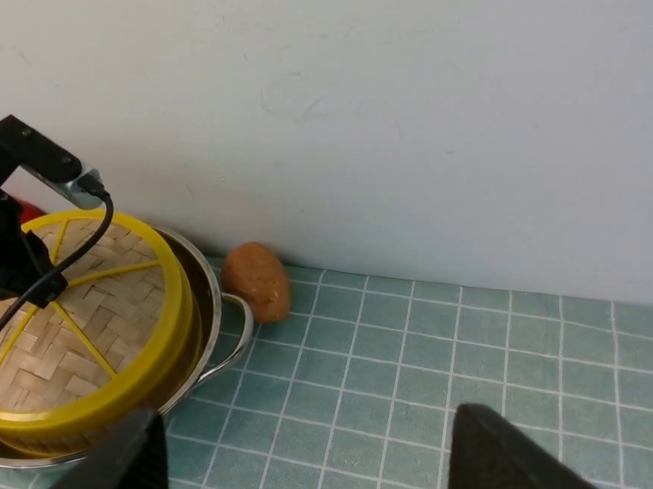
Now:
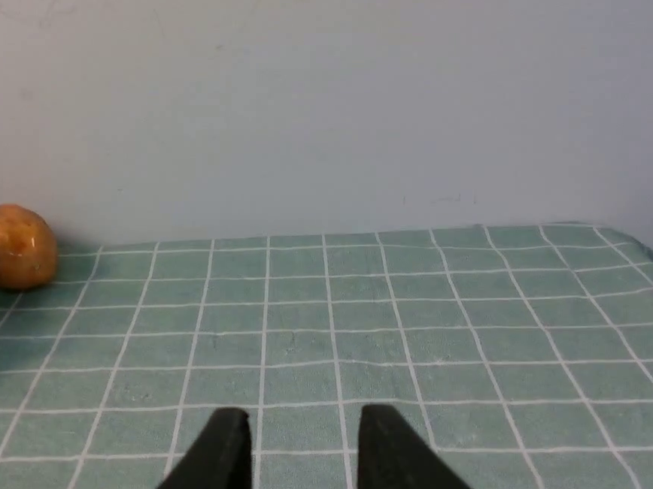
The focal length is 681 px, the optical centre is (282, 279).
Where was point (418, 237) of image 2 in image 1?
[599, 312]
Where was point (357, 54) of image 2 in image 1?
[579, 177]
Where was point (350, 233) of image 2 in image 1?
[535, 294]
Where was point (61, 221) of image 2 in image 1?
[290, 248]
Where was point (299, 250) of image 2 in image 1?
[487, 309]
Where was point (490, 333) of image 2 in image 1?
[634, 453]
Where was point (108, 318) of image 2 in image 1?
[327, 365]
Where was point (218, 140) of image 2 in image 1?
[433, 216]
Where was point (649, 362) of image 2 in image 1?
out of view
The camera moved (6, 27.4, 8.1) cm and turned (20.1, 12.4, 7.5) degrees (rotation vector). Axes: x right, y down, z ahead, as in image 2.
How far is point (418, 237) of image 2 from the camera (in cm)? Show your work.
Same point in image 1: (599, 312)
Lens distortion: small
Corrected for the turn = (599, 312) rotated by (-20.1, -12.4, -7.5) degrees = (465, 520)
Shift in y = 520 - 237 = 283 px
Pixels from centre = 520 - 279 = 241 px
Depth = (focal length · move down - pixels from centre · move ahead) / shift = (681 · 27.4 - 241 · 8.1) / 283 = (18659.4 - 1952.1) / 283 = 16707.3 / 283 = 59.0 cm
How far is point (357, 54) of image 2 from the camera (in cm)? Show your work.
Same point in image 1: (579, 177)
Lens distortion: small
Corrected for the turn = (579, 177) rotated by (-20.1, -12.4, -7.5) degrees = (417, 391)
Shift in y = 391 - 54 = 337 px
Pixels from centre = 391 - 279 = 112 px
Depth = (focal length · move down - pixels from centre · move ahead) / shift = (681 · 27.4 - 112 · 8.1) / 337 = (18659.4 - 907.2) / 337 = 17752.2 / 337 = 52.7 cm
